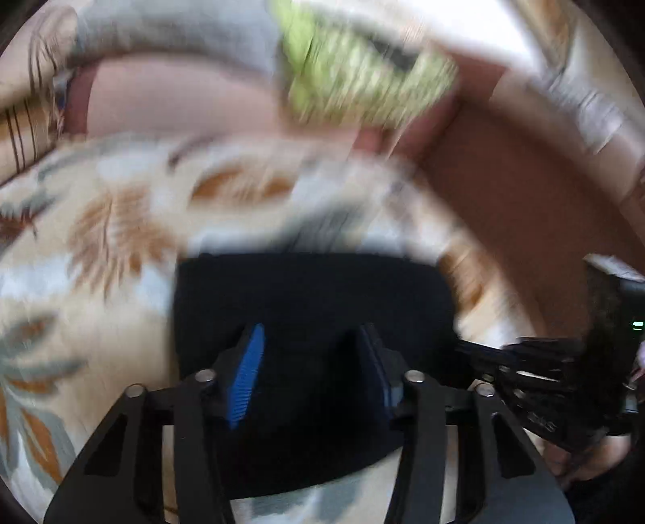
Which sits in front relative to the camera, pixel 230,394 or pixel 196,323? Answer in JSON.
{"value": "pixel 230,394"}
Which sits in front relative to the camera, pixel 309,62 or pixel 458,228? Answer in JSON.
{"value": "pixel 309,62"}
Which sits in front relative to the camera, pixel 340,168 or pixel 147,394? Answer in JSON.
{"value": "pixel 147,394"}
What's the distance to pixel 146,371 from the camera position (inches)? A rough figure will do. Answer in JSON.
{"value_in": 4}
